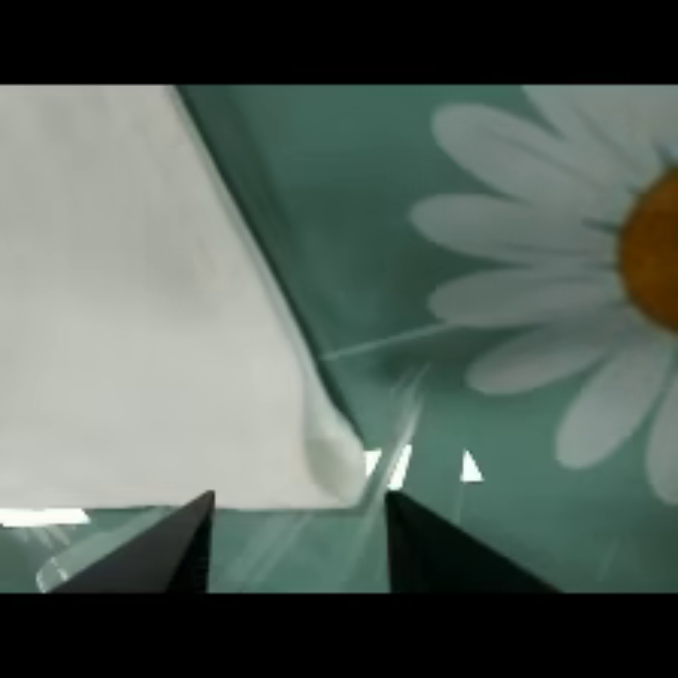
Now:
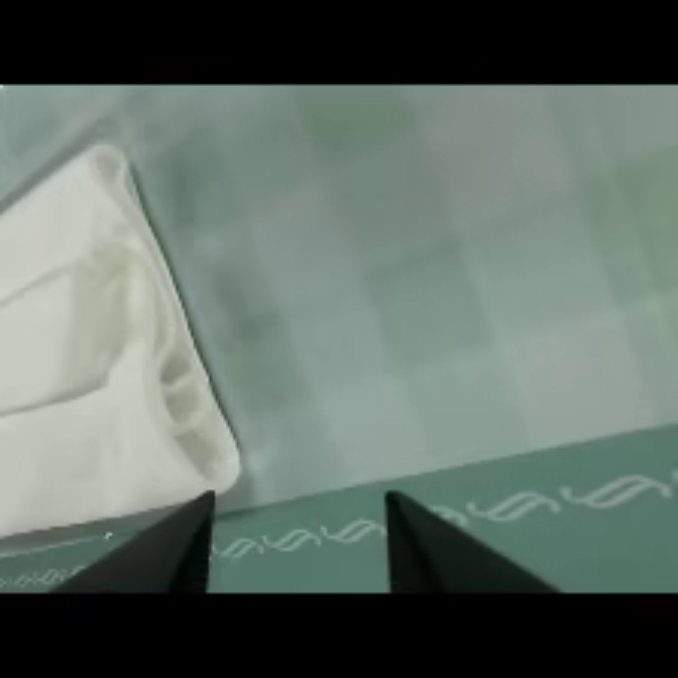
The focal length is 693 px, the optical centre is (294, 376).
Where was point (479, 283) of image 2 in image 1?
out of view
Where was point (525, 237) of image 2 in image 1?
out of view
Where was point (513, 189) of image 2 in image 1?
out of view
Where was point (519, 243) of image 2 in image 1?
out of view
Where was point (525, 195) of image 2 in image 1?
out of view
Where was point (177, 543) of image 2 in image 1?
on the gripper
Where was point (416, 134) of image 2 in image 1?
out of view
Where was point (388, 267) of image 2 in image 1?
out of view
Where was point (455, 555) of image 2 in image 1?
on the gripper
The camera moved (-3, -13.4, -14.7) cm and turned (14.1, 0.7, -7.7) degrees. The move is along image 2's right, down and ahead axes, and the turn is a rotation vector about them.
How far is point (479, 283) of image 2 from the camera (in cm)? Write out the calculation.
Match in image 1: out of view, so can't triangulate
Estimated depth: about 24.6 cm
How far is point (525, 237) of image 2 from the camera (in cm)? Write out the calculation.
Match in image 1: out of view, so can't triangulate
Estimated depth: about 23.4 cm
